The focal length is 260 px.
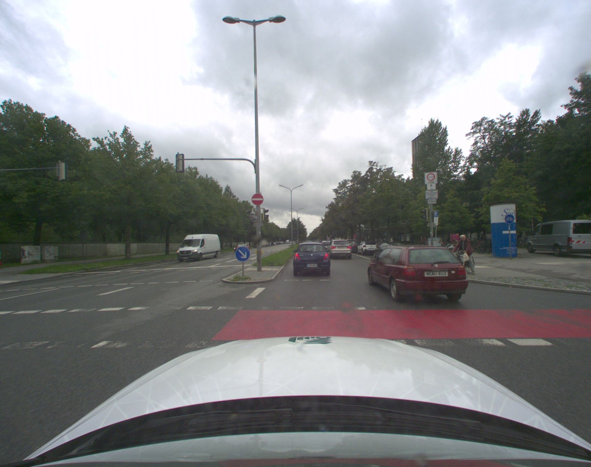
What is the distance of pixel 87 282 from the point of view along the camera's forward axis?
12.4m

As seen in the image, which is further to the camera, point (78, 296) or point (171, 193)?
point (171, 193)

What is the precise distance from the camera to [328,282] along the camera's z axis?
952 centimetres

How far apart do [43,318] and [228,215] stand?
44083 mm

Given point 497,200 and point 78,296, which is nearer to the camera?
point 78,296

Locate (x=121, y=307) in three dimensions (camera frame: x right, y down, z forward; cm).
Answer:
(-421, 178, 644)

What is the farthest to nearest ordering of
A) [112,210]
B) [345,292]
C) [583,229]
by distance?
[112,210]
[583,229]
[345,292]

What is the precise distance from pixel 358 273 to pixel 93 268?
756 inches

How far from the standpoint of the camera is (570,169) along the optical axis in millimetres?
20674

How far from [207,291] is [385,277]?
5348 mm

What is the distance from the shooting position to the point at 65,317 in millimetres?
5774

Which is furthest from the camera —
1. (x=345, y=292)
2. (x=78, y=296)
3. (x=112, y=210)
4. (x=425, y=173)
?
(x=112, y=210)

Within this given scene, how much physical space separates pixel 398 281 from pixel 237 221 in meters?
51.7

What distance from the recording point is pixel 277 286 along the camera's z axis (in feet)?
29.0

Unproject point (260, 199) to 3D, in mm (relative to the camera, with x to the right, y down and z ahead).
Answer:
(-1716, -1669, 13022)

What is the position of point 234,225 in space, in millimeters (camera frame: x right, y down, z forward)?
(-11443, -1536, 49611)

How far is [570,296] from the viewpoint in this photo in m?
6.43

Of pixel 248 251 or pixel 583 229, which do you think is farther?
pixel 583 229

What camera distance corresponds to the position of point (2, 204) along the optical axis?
25355mm

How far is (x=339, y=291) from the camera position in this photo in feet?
25.4

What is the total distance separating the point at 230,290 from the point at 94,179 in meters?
23.2

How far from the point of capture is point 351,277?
10552 millimetres

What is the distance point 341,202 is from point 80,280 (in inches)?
1505
